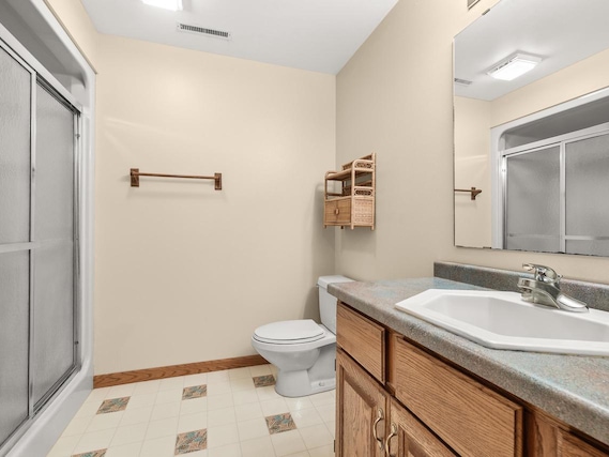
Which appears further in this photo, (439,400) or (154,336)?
(154,336)

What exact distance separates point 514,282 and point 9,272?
1.95 metres

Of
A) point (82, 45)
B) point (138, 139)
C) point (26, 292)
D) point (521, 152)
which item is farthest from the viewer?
point (138, 139)

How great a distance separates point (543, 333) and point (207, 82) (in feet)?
7.88

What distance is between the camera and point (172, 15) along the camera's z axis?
1846 millimetres

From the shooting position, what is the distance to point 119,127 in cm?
205

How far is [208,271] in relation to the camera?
2.24 m

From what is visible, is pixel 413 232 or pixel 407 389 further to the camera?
pixel 413 232

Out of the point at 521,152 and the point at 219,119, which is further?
the point at 219,119

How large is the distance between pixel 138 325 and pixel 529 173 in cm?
235

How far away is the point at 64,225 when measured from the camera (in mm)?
1762

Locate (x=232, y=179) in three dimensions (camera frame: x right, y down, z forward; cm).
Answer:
(-54, -37, 229)

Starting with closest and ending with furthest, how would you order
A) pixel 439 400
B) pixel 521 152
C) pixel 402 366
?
1. pixel 439 400
2. pixel 402 366
3. pixel 521 152

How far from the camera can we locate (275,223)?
7.86 ft

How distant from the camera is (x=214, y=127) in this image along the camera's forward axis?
226 centimetres

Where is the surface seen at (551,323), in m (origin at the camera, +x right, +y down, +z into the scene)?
(0.65, 0.25, 0.79)

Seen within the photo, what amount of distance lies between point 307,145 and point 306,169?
0.68ft

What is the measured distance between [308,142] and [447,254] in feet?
4.98

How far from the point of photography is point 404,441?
740 mm

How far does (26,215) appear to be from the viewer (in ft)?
4.46

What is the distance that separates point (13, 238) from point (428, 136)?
6.34 ft

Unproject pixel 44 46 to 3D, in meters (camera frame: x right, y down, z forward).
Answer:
(-1.42, -1.00, 1.65)

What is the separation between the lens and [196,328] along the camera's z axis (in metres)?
2.21
